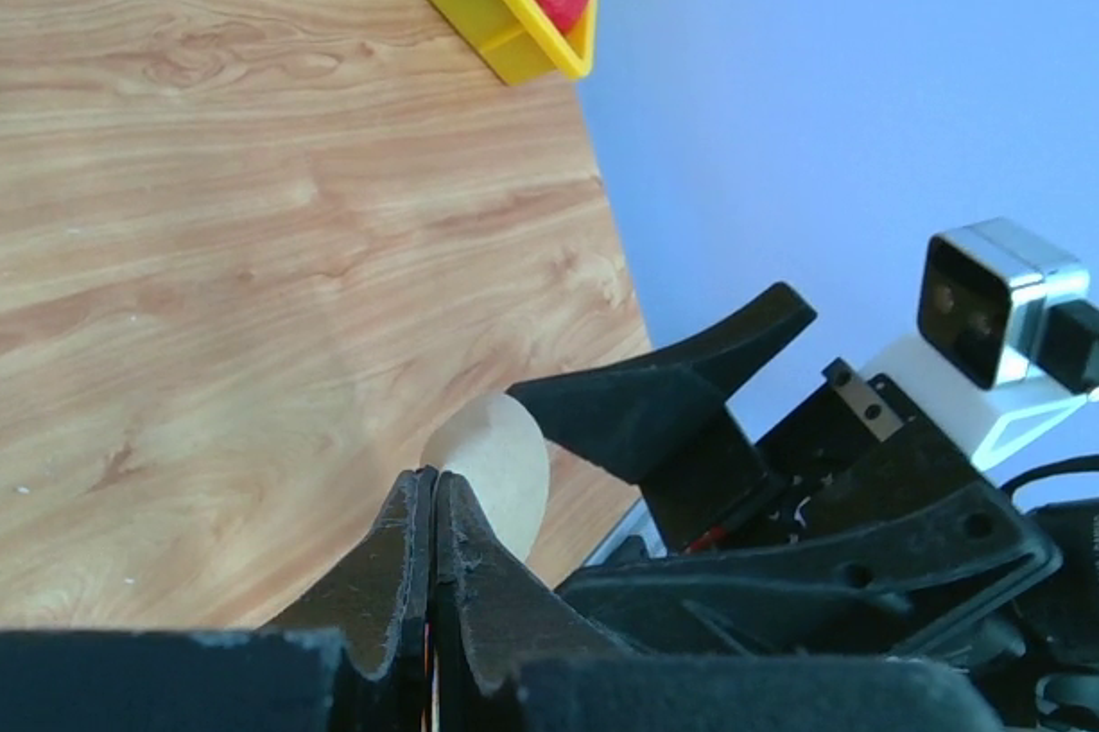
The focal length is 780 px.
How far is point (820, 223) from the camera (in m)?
0.646
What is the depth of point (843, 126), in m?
0.614
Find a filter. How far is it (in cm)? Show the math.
Position in the image: (493, 474)
Endpoints: (453, 416), (546, 509)
Size in the image = √((546 - 453)² + (509 - 416)²) = 132 px
Actual size ≈ 3.3 cm
Depth = focal length × actual size / size in the image = 780 × 3.3 / 132 = 19.5 cm
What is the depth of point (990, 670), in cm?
29.8
